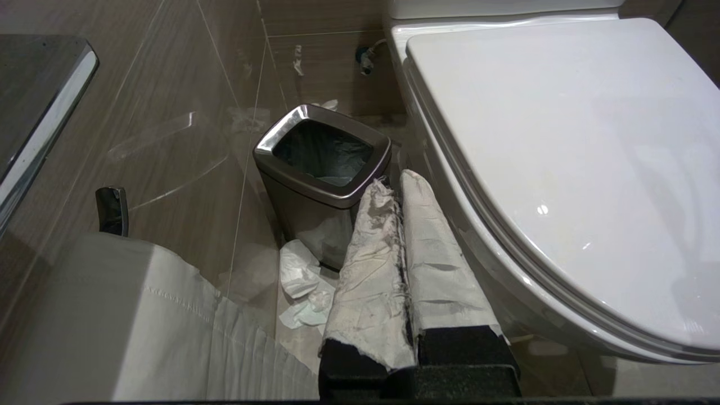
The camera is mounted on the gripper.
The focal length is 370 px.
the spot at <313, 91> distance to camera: 100.8 centimetres
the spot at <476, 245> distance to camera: 41.1 centimetres
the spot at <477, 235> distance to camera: 40.1 centimetres
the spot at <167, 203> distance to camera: 33.9 centimetres
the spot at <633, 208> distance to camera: 37.3 centimetres
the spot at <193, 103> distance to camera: 41.8 centimetres
